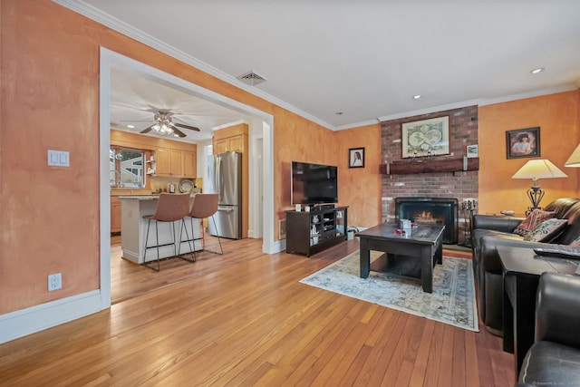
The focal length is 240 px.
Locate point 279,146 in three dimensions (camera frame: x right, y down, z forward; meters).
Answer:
(-0.17, -0.78, 3.96)

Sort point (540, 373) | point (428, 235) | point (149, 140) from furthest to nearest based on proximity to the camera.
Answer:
1. point (149, 140)
2. point (428, 235)
3. point (540, 373)

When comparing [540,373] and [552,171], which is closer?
[540,373]

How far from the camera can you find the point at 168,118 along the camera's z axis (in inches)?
163

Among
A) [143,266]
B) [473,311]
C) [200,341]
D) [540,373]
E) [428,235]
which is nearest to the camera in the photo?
[540,373]

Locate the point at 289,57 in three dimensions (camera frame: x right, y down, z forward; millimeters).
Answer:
(-5, -1509, 2645)

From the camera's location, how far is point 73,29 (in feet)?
6.09

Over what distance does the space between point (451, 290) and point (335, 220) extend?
217 cm

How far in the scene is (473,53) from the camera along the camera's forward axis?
102 inches

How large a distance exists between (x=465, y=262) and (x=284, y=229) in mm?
2606

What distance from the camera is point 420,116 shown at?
4500 millimetres

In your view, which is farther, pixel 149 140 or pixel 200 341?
pixel 149 140

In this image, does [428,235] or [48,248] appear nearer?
[48,248]

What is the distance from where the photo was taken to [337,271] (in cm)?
287

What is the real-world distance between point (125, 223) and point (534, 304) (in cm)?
420

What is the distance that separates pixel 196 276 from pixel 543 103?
5.48 meters

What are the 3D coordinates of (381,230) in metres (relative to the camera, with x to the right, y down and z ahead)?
(1.07, 0.43, 2.79)

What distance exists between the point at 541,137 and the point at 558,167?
1.63ft

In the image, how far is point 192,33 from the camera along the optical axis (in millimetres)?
2238

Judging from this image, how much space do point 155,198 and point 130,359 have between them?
7.48ft

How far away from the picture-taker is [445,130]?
427 centimetres

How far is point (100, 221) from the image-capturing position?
77.8 inches

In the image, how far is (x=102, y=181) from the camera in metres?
1.98
